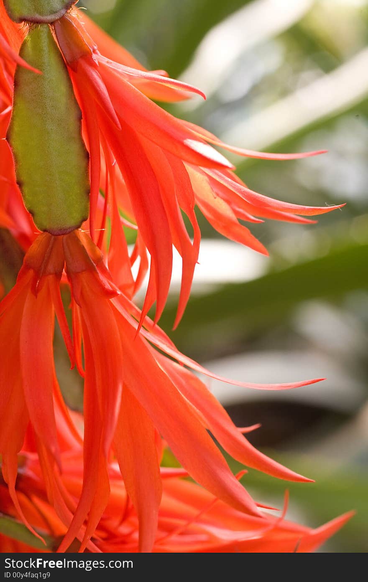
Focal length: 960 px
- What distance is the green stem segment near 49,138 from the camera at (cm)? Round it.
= 22
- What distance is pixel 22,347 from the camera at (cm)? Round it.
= 22
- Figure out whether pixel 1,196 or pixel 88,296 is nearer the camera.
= pixel 88,296
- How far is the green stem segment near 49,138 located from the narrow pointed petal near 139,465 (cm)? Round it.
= 8
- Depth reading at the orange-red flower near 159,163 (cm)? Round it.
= 22
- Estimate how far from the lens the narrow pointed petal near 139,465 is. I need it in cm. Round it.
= 23
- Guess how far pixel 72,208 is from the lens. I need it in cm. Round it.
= 23
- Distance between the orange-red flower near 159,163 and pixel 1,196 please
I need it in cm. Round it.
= 8
